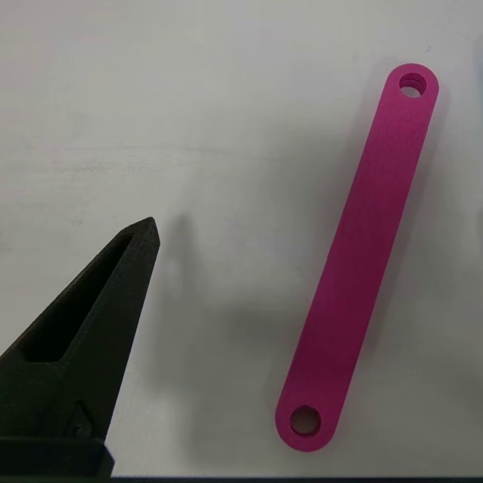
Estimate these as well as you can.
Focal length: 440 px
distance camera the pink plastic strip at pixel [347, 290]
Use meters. Roughly 0.134 m from the viewpoint.
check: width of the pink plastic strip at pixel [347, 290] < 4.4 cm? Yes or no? yes
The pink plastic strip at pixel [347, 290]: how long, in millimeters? Estimated 128 mm.
